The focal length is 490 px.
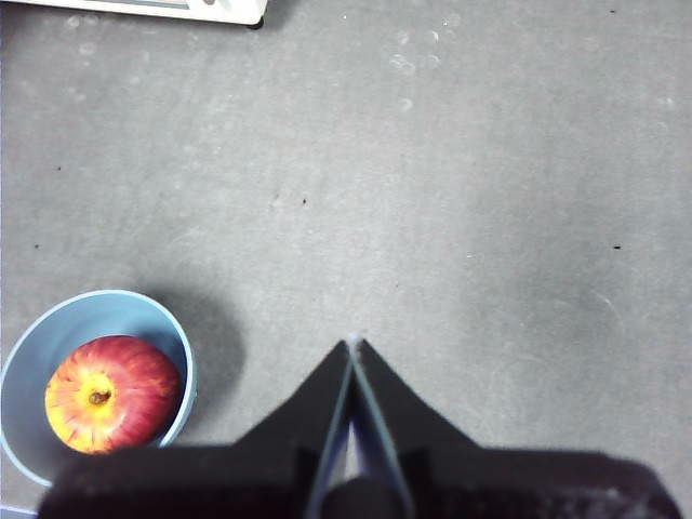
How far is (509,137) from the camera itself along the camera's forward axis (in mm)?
417

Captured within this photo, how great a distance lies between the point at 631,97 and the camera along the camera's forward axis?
1.403 ft

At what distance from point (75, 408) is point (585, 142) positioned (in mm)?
424

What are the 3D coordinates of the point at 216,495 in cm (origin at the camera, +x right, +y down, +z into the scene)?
(-1.5, 2.5, 5.2)

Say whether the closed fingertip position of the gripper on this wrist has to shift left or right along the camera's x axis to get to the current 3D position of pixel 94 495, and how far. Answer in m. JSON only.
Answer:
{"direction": "left", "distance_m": 0.028}

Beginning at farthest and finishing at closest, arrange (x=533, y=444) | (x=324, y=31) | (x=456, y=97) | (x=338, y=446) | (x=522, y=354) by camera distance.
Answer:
1. (x=324, y=31)
2. (x=456, y=97)
3. (x=522, y=354)
4. (x=533, y=444)
5. (x=338, y=446)

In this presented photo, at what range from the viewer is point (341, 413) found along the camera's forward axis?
3.87 inches

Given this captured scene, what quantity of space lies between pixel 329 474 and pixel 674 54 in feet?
1.69

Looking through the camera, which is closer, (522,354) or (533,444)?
(533,444)

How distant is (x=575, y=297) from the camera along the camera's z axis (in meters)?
0.37

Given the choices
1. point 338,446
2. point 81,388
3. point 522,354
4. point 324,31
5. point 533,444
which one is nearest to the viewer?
point 338,446

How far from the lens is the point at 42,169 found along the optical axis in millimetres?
419

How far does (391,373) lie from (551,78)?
41.4cm

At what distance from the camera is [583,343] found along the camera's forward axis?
354mm

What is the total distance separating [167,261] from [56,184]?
0.12 meters

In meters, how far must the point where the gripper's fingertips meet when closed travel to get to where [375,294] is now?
0.24

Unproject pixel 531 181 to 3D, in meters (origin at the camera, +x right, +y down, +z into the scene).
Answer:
(0.145, -0.063, 0.401)

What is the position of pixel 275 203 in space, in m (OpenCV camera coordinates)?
(-0.066, -0.045, 0.402)

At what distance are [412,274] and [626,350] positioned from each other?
0.16 m

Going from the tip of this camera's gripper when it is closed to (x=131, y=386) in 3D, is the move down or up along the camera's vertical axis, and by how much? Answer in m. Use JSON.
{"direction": "down", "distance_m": 0.051}

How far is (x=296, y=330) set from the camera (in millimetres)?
364

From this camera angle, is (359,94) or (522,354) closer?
(522,354)

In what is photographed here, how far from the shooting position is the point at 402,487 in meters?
0.07

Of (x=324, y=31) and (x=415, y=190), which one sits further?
(x=324, y=31)

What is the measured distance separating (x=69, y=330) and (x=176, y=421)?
11.7 cm

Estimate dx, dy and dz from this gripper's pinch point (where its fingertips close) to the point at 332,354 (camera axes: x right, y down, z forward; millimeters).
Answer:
(-5, -3, -16)

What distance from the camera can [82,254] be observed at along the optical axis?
390 mm
